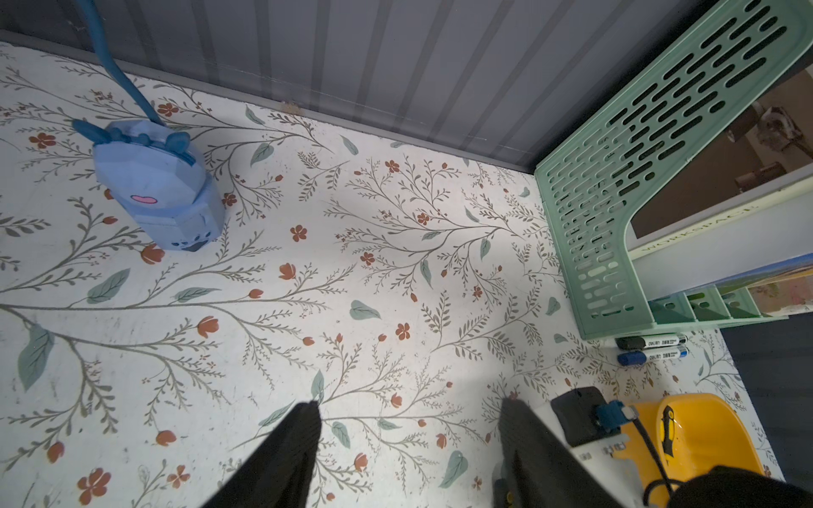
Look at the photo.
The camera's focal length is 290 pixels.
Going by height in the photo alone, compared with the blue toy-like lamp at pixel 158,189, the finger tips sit lower.
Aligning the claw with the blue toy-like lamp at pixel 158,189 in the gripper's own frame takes 15.5 centimeters to the left and 4.1 centimeters up.
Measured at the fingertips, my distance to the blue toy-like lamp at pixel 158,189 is 19.7 centimeters.
